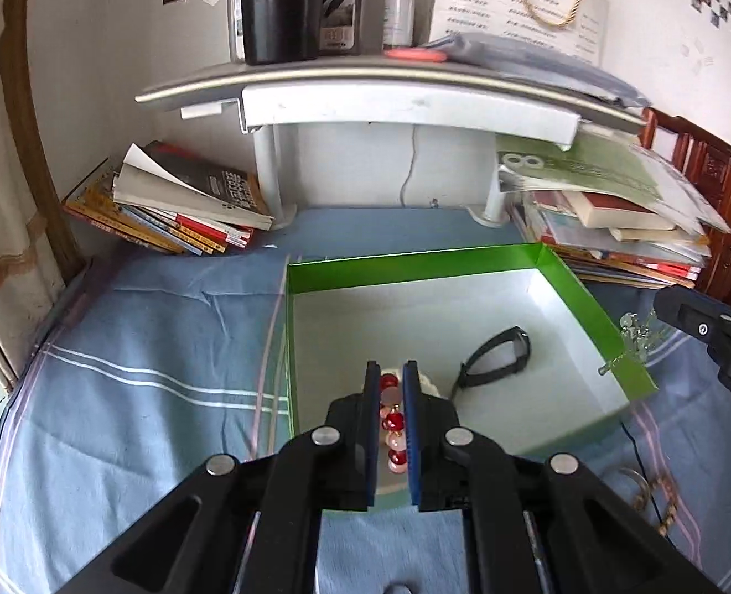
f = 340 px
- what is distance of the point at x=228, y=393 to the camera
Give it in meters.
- 0.284 meters
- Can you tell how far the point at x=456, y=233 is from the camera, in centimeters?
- 49.2 centimeters
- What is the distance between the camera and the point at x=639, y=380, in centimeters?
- 20.9 centimeters
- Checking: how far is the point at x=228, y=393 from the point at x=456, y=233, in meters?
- 0.382 meters
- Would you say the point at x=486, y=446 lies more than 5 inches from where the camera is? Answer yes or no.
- no
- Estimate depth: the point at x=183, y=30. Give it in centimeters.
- 33.3 centimeters
